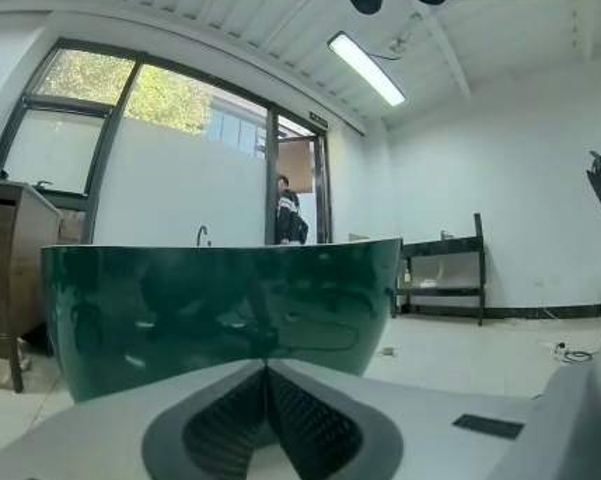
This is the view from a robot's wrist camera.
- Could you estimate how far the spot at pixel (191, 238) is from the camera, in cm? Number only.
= 226.7
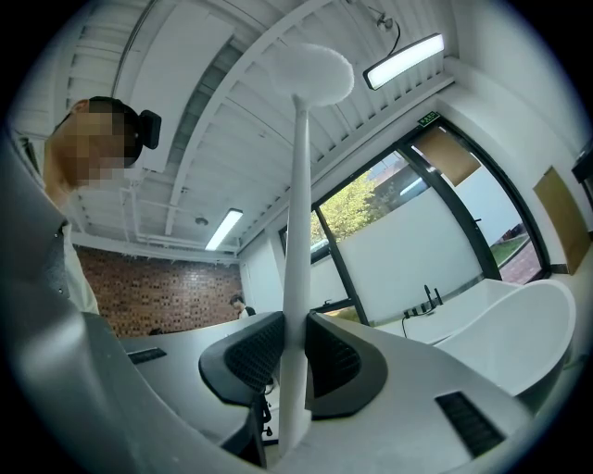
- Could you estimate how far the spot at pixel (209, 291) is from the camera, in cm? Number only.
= 363.6
